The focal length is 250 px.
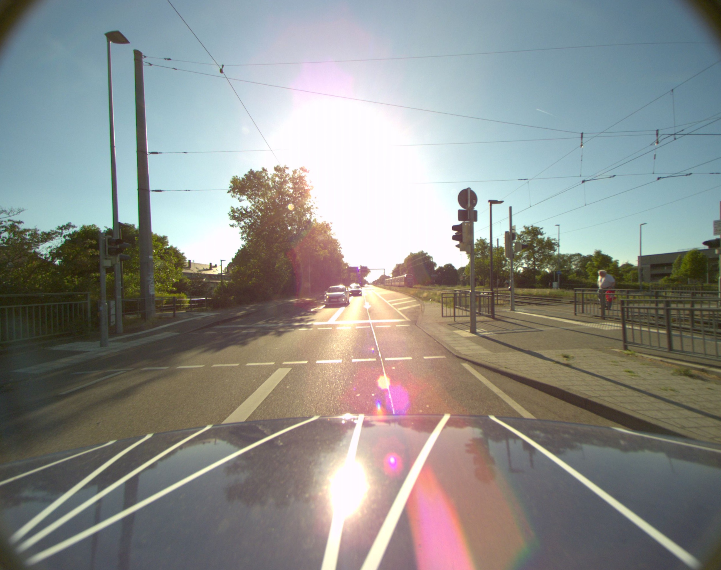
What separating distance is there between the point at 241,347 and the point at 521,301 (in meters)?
17.4

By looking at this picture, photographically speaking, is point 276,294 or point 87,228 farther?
point 87,228

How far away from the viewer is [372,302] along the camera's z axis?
21005mm

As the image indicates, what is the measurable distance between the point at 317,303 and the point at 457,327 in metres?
16.5

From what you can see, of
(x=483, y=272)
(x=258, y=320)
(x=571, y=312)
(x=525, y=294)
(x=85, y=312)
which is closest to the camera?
(x=85, y=312)

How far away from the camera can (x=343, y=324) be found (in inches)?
423

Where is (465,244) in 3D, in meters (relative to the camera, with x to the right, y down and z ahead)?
(2.93, -1.23, 7.18)

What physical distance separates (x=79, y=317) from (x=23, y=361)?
216cm

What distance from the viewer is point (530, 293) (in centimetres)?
2153

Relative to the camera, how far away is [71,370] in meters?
5.80

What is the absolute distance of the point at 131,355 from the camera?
23.0 feet

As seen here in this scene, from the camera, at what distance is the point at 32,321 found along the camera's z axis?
7.22 m

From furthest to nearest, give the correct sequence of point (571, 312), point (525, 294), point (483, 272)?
point (483, 272)
point (525, 294)
point (571, 312)

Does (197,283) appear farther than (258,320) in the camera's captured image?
Yes

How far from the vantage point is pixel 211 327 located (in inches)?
423

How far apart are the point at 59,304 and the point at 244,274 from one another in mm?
15822

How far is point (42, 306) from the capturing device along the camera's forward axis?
7693 millimetres

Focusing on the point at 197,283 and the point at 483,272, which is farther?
the point at 483,272

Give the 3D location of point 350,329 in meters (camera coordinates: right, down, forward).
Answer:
(-0.42, 1.53, 9.32)

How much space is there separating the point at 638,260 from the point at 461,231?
47.8m

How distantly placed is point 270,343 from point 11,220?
8.49 meters

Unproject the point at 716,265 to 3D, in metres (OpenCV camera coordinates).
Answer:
(92.22, -5.74, 65.81)

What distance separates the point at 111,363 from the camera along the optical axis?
20.5 feet
